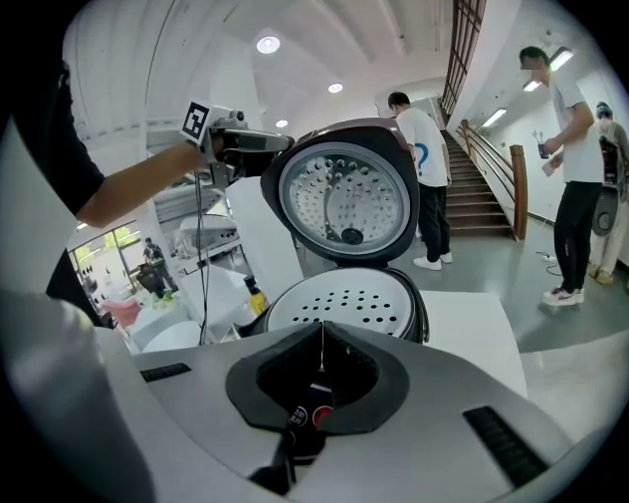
How far does the yellow bottle @ <254, 296> lie from the point of view of this shot?
Answer: 43 centimetres
Tell me which of the surface at <286, 299> and the surface at <270, 299> sits nearer to the lens.
Answer: The surface at <286, 299>
Which lies at a shorter distance from the camera: the surface at <218, 281> or the surface at <387, 257>?
Answer: The surface at <387, 257>
Depth-wise, the surface at <452, 333> or the surface at <447, 251>: which comes first?
Answer: The surface at <452, 333>
how far away is the surface at <343, 312> from the camera in this shot
Answer: 27 centimetres
